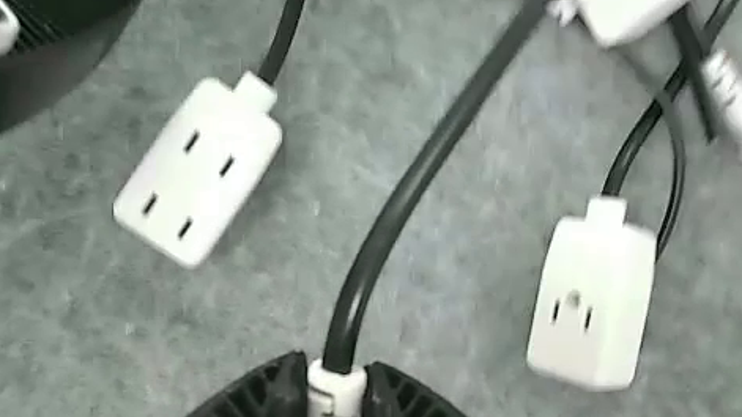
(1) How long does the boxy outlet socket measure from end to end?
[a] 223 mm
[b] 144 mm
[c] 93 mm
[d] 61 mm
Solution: d
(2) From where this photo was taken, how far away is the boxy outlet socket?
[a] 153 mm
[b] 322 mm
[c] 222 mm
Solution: c
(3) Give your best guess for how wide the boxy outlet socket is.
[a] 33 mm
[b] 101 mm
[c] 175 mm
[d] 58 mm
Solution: a
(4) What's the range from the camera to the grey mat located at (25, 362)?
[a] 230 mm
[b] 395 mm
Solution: a
